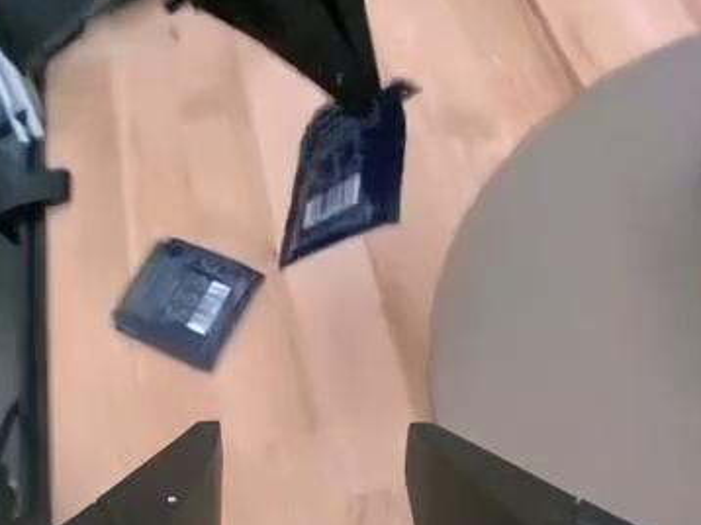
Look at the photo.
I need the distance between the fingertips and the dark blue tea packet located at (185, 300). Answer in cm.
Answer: ~26.2 centimeters.
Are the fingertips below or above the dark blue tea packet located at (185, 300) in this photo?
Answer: Below.
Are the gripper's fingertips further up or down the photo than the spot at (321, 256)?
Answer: Down.
